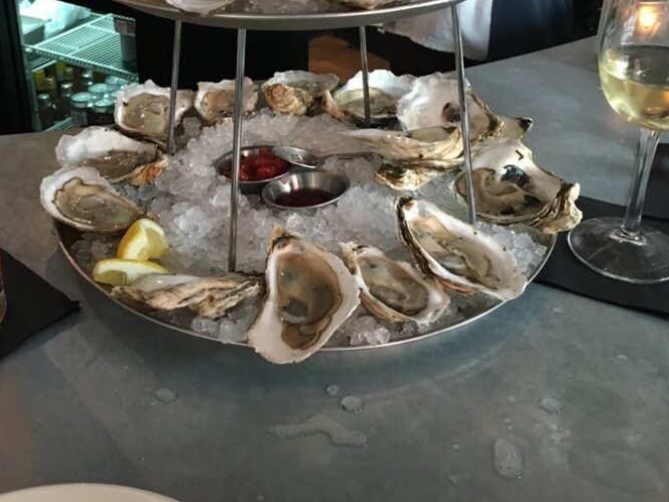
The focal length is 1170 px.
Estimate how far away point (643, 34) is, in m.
0.697
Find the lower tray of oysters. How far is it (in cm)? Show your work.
Location: (308, 264)
Opposite edges: (44, 207), (577, 219)
Apparent span = √((577 − 44)² + (219 − 207)²) = 533 px
Actual span ≈ 31.9 cm
Distance from the camera = focal length × actual span / apparent span = 1170 × 31.9 / 533 = 70.0 cm
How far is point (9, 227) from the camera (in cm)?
74.6
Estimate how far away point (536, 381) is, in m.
0.627
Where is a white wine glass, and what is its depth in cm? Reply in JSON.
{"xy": [665, 80], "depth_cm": 67.8}
